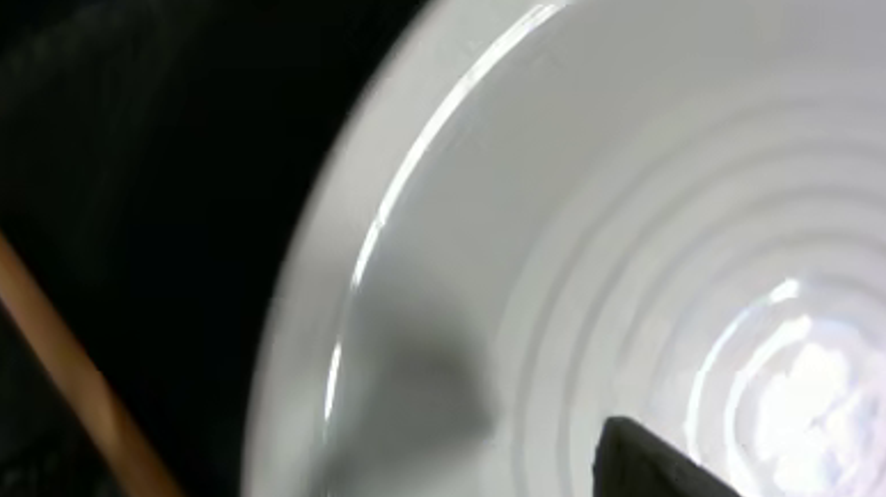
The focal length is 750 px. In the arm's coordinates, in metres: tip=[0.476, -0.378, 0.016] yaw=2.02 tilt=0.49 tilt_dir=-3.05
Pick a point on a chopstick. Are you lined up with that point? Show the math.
Chopstick: at (83, 404)
Spot straight below the gripper: (328, 436)
Gap right in the picture ~ -0.033 m
Gap up in the picture ~ 0.005 m
Picture right, in the arm's axes = (cos(yaw), sin(yaw)) = (cos(2.02), sin(2.02)) = (-0.434, 0.901)
Picture up, in the arm's axes = (-sin(yaw), cos(yaw)) = (-0.901, -0.434)
Move = gap right * picture right + gap up * picture up = -0.033 * (-0.434, 0.901) + 0.005 * (-0.901, -0.434) = (0.010, -0.032) m
New position = tip + move = (0.476, -0.378) + (0.010, -0.032) = (0.486, -0.410) m
Distance to move = sqrt(0.010**2 + (-0.032)**2) = 0.034 m
Lined up (within 0.02 m)? 0.034 >= 0.02, so no
